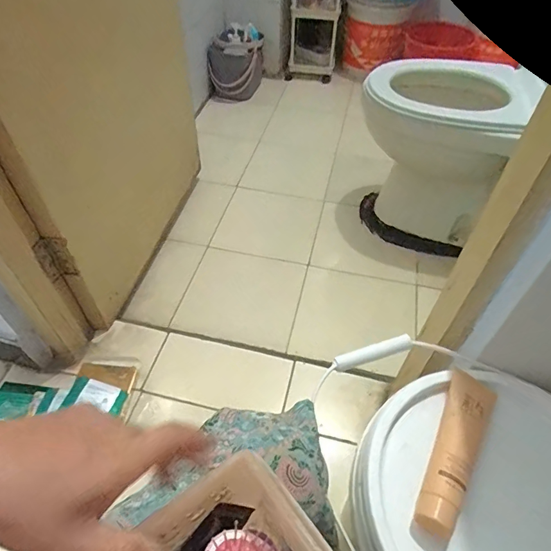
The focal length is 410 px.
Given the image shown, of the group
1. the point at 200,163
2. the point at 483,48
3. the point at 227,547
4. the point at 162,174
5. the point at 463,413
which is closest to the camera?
the point at 227,547

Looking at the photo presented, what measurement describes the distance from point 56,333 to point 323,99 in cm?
149.7

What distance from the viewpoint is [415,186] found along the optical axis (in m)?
1.211

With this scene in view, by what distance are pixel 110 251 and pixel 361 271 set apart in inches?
26.18

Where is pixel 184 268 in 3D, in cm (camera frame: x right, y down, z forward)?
(-25.4, -2.1, 115.3)

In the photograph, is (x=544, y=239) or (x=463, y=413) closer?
(x=544, y=239)

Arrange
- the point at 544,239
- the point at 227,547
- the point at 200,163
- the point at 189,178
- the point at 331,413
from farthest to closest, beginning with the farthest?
the point at 200,163, the point at 189,178, the point at 331,413, the point at 544,239, the point at 227,547

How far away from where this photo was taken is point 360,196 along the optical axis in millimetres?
1396

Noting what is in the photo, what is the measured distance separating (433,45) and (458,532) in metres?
1.907

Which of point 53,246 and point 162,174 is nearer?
point 53,246

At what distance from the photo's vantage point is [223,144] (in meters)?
1.540

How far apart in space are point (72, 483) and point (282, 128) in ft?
5.318

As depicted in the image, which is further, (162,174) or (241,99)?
(241,99)

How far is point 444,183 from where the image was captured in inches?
46.19

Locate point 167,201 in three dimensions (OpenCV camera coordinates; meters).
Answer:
(-0.300, -0.204, 1.144)

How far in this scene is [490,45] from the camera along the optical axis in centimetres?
169.4

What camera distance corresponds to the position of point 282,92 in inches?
73.86

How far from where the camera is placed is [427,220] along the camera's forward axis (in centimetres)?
122.7

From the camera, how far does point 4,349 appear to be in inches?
36.91

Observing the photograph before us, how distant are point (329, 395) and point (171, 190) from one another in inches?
27.27

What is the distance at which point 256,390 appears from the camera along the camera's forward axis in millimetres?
910

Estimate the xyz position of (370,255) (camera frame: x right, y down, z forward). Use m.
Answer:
(0.278, -0.057, 1.206)

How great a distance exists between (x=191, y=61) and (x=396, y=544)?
5.535 feet
